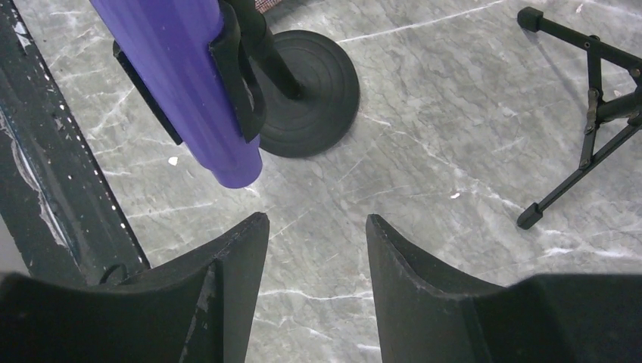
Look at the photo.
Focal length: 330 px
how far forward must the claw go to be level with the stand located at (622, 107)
10.2 cm
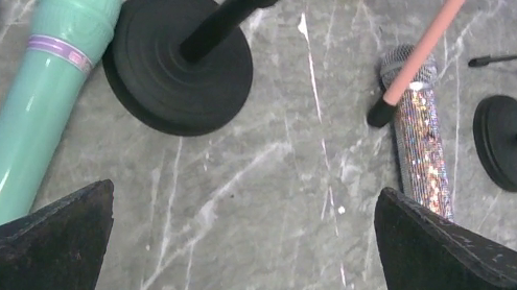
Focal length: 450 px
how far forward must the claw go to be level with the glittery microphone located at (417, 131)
17.5 cm
